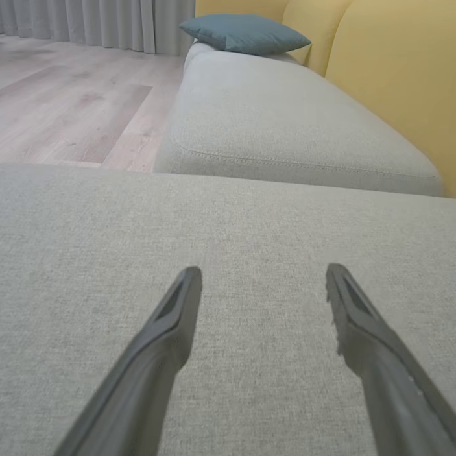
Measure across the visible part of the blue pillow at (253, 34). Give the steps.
Real size: about 64.9 cm
Opposite edges: (181, 24), (310, 42)
Size in pixels = sqrt((310 - 181)^2 + (42 - 24)^2) = 130 px
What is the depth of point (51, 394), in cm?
14.8
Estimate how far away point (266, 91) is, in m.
0.790
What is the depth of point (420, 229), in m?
0.323
